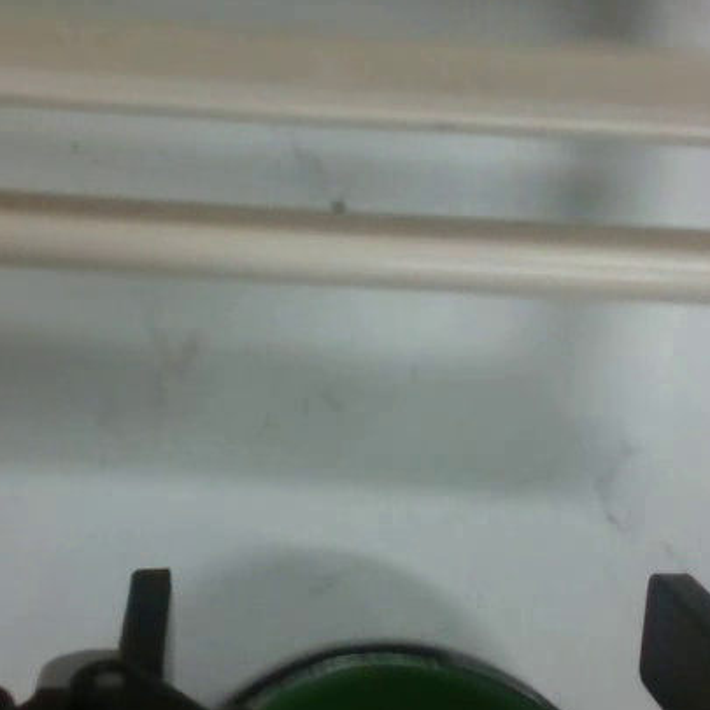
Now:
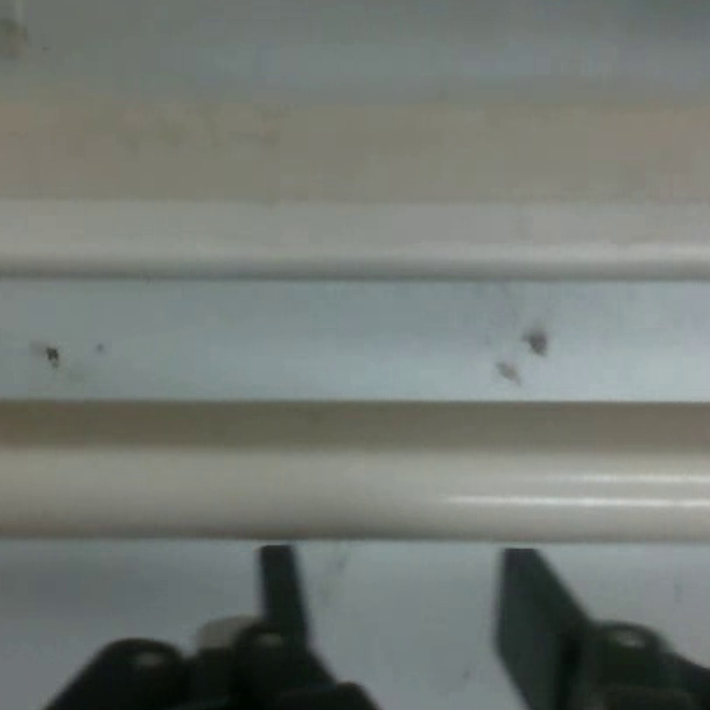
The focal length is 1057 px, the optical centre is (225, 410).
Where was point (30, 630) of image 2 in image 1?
out of view
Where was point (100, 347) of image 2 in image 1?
[36, 196]
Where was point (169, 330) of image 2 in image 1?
[84, 186]
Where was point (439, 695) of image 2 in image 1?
[251, 435]
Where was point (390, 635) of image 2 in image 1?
[222, 396]
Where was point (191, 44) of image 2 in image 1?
out of view
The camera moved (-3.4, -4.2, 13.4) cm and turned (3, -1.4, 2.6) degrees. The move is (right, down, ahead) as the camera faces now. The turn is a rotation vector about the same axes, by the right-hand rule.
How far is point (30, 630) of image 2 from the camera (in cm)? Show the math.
Match in image 1: out of view, so can't triangulate
Depth by eye ≈ 27.6 cm
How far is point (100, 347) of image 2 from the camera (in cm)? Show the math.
Match in image 1: (36, 196)
Lens distortion: small
Corrected for the turn = (36, 196) rotated by (-3, 1.4, -2.6) degrees = (56, 262)
Shift in y = 262 − 347 = -85 px
Pixels from centre = 262 − 410 = -148 px
Depth = (focal length × move down − pixels from centre × move ahead) / shift = (1057 × (-4.2) − (-148) × 13.4) / (-85) = (-4439.4 − (-1983.2)) / (-85) = -2456.2 / (-85) = 28.9 cm
